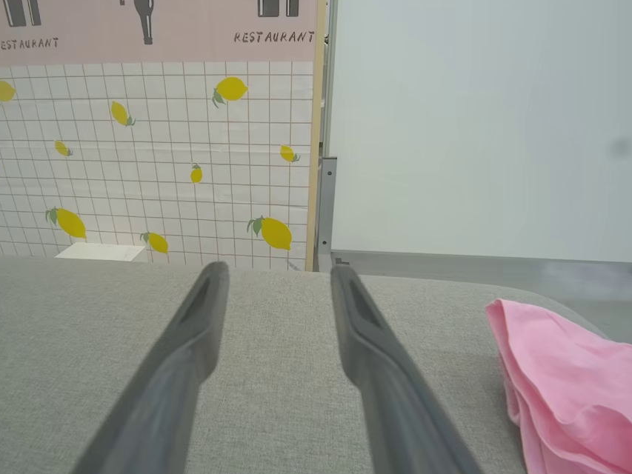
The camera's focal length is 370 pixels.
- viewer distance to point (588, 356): 28.0 centimeters
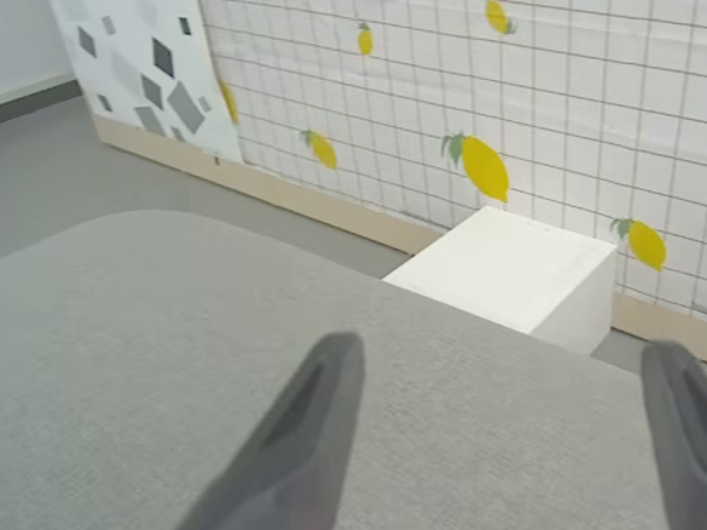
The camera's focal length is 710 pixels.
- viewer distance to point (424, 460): 35.5 centimeters
